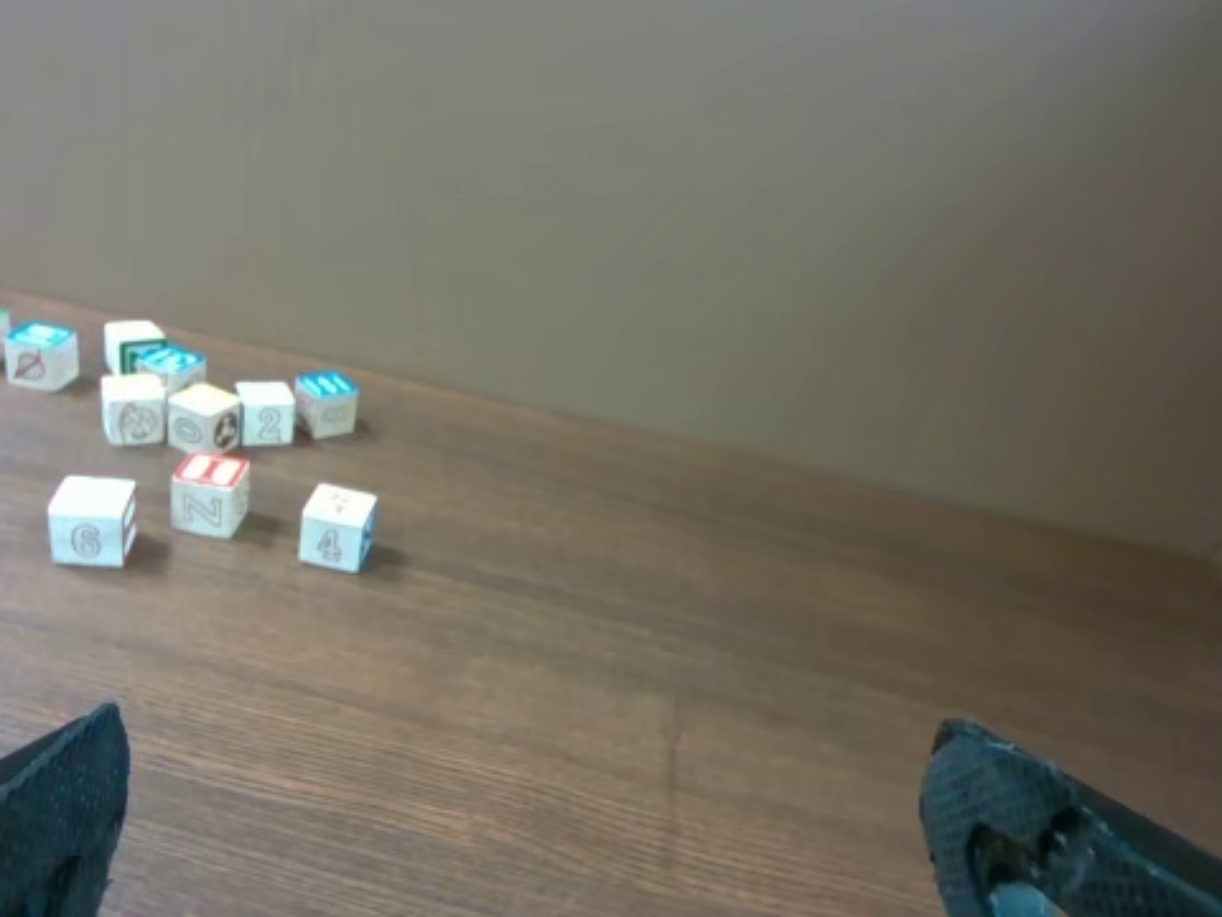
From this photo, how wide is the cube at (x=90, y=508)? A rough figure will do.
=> 3 cm
